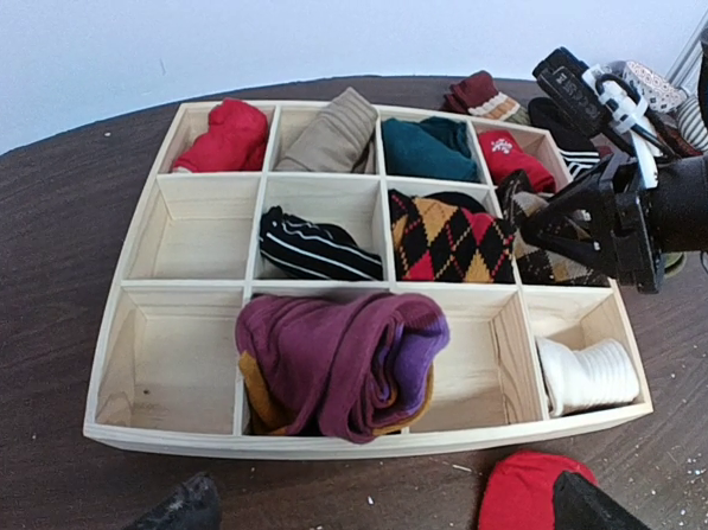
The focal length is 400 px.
Question: Which statement about distance from the camera is false: the purple roll seen at 343,362 is nearer or the black striped sock seen at 314,248 is nearer?
Answer: the black striped sock is nearer

Question: Suppose a person claims the purple roll seen at 343,362 is closer to the lens than the black striped sock seen at 314,248. Is that person right or wrong?
Answer: right

